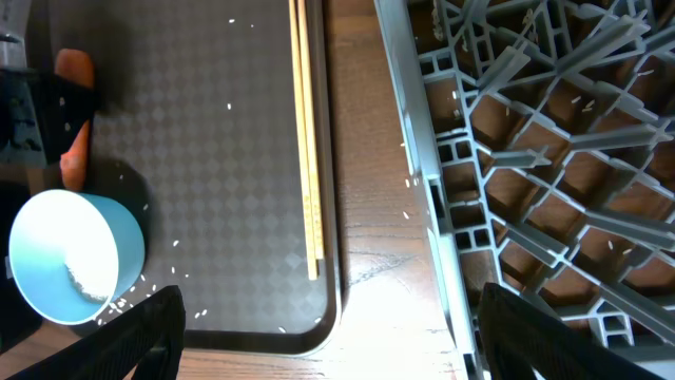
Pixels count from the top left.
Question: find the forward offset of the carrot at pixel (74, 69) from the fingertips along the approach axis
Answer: 256mm.

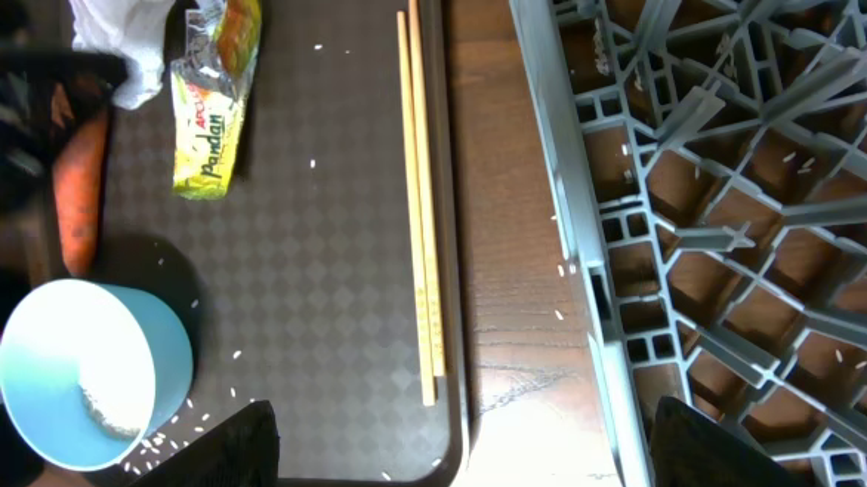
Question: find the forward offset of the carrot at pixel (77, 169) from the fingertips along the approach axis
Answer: 246mm.

